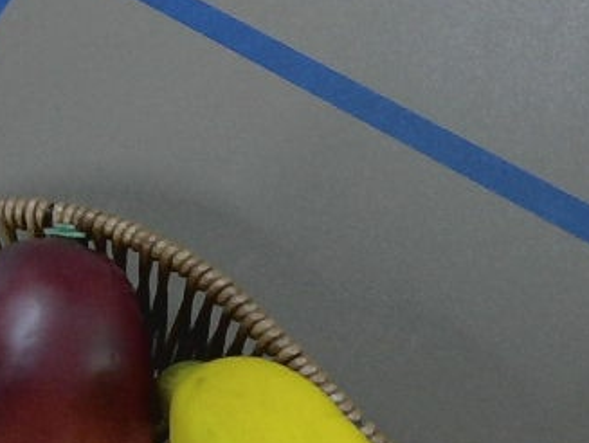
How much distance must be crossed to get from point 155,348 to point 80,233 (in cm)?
4.0

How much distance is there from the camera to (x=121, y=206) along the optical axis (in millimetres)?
272

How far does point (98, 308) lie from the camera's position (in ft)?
0.650

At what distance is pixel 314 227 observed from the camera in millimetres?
260

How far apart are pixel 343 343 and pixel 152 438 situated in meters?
0.068

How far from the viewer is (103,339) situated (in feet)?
0.643

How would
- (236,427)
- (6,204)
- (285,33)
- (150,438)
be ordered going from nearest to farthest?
(236,427), (150,438), (6,204), (285,33)

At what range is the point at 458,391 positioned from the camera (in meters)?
0.242

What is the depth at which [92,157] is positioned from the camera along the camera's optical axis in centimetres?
27.8

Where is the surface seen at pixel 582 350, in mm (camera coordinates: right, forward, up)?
(82, 239, -37)

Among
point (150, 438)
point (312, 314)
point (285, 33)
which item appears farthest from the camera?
point (285, 33)

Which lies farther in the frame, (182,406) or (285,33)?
(285,33)

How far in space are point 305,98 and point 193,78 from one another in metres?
0.039

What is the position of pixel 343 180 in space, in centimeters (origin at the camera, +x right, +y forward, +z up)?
(1.5, 26.1, 1.3)

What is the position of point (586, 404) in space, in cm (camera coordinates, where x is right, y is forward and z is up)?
(8.2, 23.6, -5.2)

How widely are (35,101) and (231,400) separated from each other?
6.36 inches

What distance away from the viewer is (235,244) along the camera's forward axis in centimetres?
26.3

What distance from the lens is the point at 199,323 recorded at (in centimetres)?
22.5

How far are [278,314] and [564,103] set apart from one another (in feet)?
0.351

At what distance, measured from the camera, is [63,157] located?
27.9 cm

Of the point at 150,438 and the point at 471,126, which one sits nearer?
the point at 150,438

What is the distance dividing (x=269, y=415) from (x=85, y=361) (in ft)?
0.171

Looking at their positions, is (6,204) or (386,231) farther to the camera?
(386,231)
